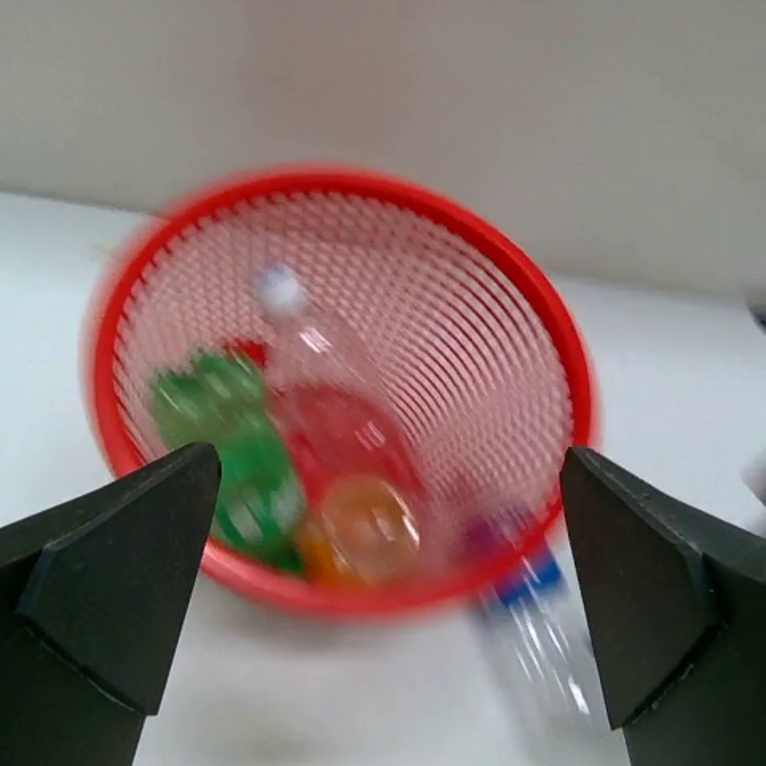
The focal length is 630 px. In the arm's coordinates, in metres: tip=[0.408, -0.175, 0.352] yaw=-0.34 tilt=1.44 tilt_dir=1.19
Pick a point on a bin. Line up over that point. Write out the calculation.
Bin: at (533, 342)
Going straight down, the gripper lands at: (293, 599)
Offset right in the picture ≈ 0.139 m
Offset up in the picture ≈ 0.172 m
Picture right, in the arm's axes = (cos(yaw), sin(yaw)) = (cos(-0.34), sin(-0.34)) = (0.943, -0.333)
Picture up, in the arm's axes = (-sin(yaw), cos(yaw)) = (0.333, 0.943)
Move = offset right · picture right + offset up · picture up = 0.139 · (0.943, -0.333) + 0.172 · (0.333, 0.943) = (0.188, 0.116) m
New position = tip + move = (0.408, -0.175) + (0.188, 0.116) = (0.596, -0.059) m
Distance to move = √(0.188² + 0.116²) = 0.221 m
Already lined up (within 0.02 m)? 0.221 ≥ 0.02, so no
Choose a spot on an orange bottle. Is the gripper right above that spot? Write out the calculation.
Orange bottle: at (366, 532)
Going straight down, the gripper lands at: (293, 599)
Offset right in the picture ≈ 0.054 m
Offset up in the picture ≈ 0.065 m
Picture right, in the arm's axes = (cos(yaw), sin(yaw)) = (cos(-0.34), sin(-0.34)) = (0.943, -0.333)
Picture up, in the arm's axes = (-sin(yaw), cos(yaw)) = (0.333, 0.943)
Move = offset right · picture right + offset up · picture up = 0.054 · (0.943, -0.333) + 0.065 · (0.333, 0.943) = (0.073, 0.043) m
New position = tip + move = (0.408, -0.175) + (0.073, 0.043) = (0.481, -0.132) m
Distance to move = √(0.073² + 0.043²) = 0.085 m
Lined up (within 0.02 m)? 0.085 ≥ 0.02, so no
